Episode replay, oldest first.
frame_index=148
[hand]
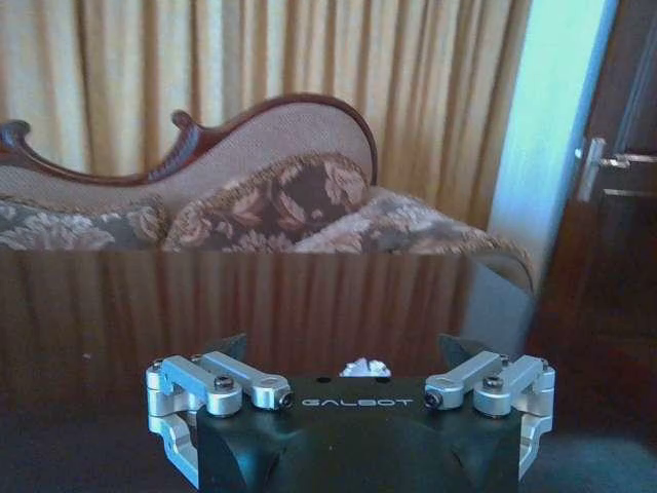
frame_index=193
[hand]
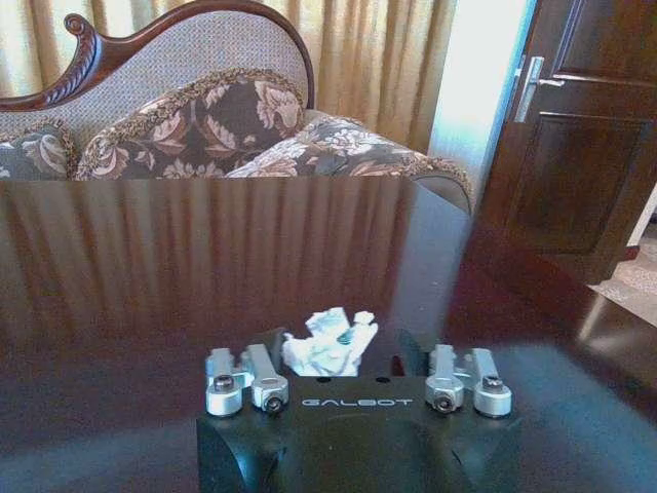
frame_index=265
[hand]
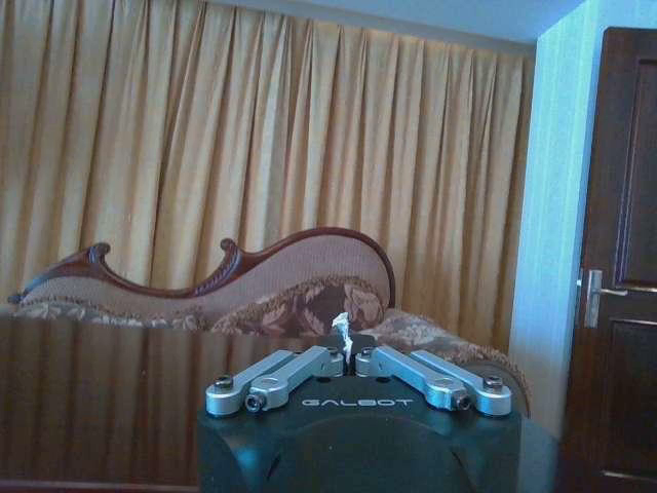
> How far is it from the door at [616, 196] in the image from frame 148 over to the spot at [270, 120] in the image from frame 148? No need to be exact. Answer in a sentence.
The direct distance between the door at [616, 196] in the image from frame 148 and the spot at [270, 120] in the image from frame 148 works out to 1.4 m.
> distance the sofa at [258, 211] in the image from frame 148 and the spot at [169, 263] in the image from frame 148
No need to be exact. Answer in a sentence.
The Euclidean distance from the sofa at [258, 211] in the image from frame 148 to the spot at [169, 263] in the image from frame 148 measures 0.9 m.
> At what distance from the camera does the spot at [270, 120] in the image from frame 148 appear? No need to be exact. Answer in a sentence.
The spot at [270, 120] in the image from frame 148 lies at roughly 1.6 m from the camera.
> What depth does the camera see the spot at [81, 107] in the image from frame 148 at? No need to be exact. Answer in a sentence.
From the lens, the spot at [81, 107] in the image from frame 148 is about 1.8 m away.
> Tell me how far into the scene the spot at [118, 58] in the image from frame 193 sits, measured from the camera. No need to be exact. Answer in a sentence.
Measured from the camera, the spot at [118, 58] in the image from frame 193 is 1.3 m away.
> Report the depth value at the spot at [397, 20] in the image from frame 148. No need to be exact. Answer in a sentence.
The spot at [397, 20] in the image from frame 148 has a depth from the camera of 2.1 m.
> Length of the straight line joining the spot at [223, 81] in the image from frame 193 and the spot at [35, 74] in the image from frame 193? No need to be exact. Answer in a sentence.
Going straight from the spot at [223, 81] in the image from frame 193 to the spot at [35, 74] in the image from frame 193 covers 1.0 m.
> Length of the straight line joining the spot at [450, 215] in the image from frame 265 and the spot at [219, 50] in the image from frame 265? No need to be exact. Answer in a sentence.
The distance from the spot at [450, 215] in the image from frame 265 to the spot at [219, 50] in the image from frame 265 is 1.7 m.
